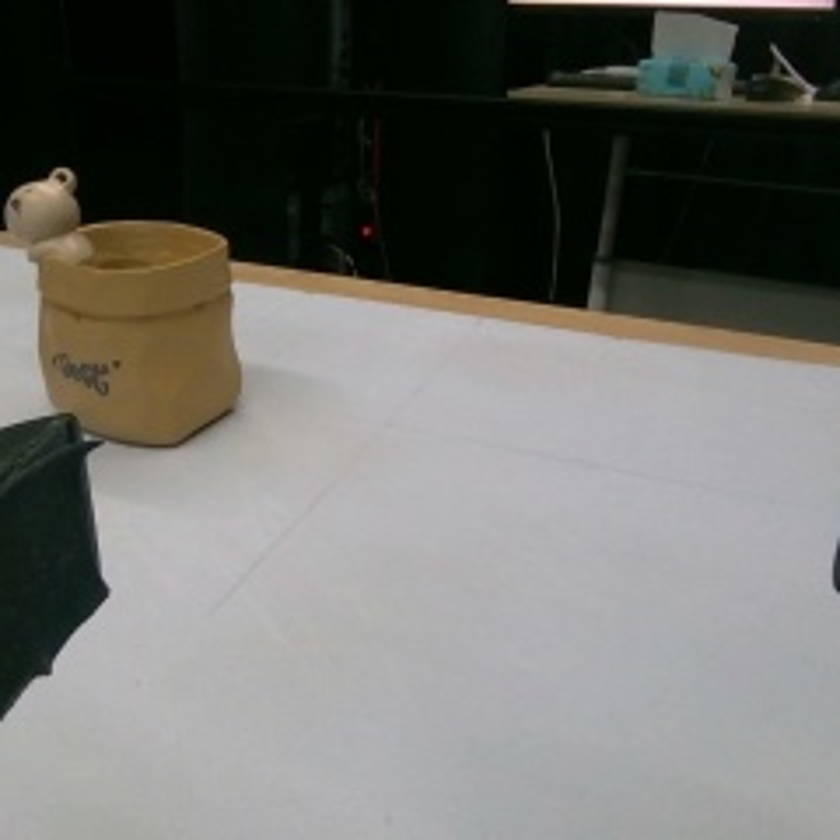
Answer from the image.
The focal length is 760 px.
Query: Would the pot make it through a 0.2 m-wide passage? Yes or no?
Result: Yes
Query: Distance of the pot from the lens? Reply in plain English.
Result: Relative to the camera, the pot sits at a depth of 0.292 m.
